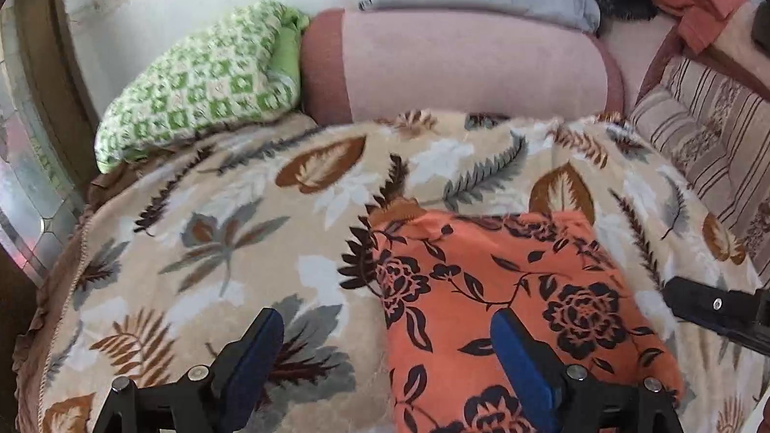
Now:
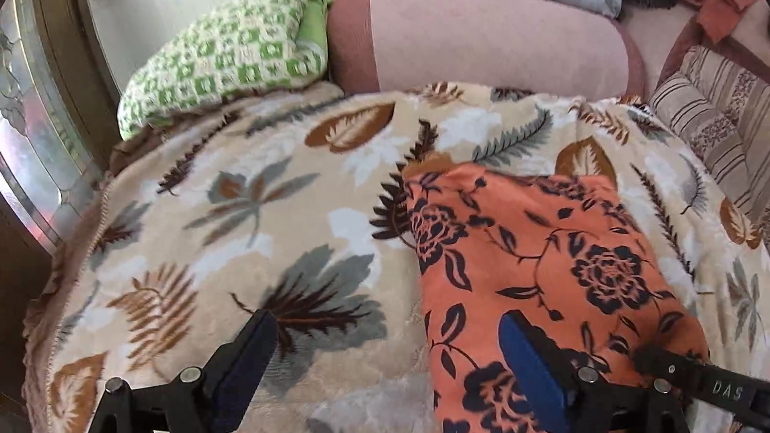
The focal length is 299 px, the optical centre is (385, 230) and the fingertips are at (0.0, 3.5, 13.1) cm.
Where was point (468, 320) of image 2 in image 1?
[429, 381]
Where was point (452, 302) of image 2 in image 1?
[413, 363]
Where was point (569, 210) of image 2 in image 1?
[540, 253]
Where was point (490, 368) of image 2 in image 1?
[450, 427]
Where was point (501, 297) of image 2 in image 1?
[463, 354]
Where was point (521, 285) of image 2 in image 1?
[487, 335]
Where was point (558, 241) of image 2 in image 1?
[529, 284]
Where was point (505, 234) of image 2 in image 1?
[472, 282]
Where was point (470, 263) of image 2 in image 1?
[432, 320]
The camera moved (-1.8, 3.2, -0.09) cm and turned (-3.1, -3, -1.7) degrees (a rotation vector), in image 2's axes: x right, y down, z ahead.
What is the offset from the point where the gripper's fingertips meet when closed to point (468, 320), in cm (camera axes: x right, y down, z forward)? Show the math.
In image 1: (429, 381)
Lens distortion: too large to triangulate
Estimated depth ≈ 18.2 cm
Right of the camera ≈ 5.4 cm
Down from the camera ≈ 5.8 cm
From the fingertips = (right, down, depth) - fingertips = (5.4, 5.8, 18.2) - (0.0, 3.5, 13.1) = (5.4, 2.3, 5.1) cm
Is that point where the fingertips would close? no
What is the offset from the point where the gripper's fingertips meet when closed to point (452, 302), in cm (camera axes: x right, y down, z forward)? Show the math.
In image 1: (413, 363)
Lens distortion: too large to triangulate
Estimated depth ≈ 19.5 cm
Right of the camera ≈ 4.5 cm
Down from the camera ≈ 4.9 cm
From the fingertips = (right, down, depth) - fingertips = (4.5, 4.9, 19.5) - (0.0, 3.5, 13.1) = (4.5, 1.4, 6.4) cm
Is that point where the fingertips would close? no
